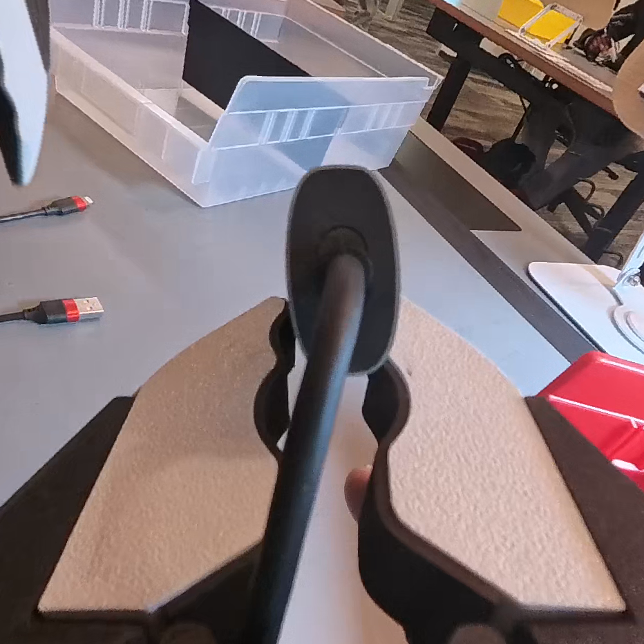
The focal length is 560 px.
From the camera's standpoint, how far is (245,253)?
1.281ft

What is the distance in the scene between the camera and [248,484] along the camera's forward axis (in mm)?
78

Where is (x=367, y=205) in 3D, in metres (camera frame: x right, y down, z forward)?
(0.006, -0.016, 0.078)

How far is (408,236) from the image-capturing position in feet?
1.637

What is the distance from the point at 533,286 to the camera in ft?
1.672

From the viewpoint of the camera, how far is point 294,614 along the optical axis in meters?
0.211

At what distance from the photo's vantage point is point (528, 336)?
43.3cm

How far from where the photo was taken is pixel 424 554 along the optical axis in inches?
2.65

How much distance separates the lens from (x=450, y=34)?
7.242ft

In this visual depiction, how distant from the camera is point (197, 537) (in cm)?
7.1

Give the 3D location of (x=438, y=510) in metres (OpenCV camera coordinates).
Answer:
(0.016, 0.026, 0.074)

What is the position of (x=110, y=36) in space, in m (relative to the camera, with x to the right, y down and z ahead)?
(-0.181, -0.243, 0.491)
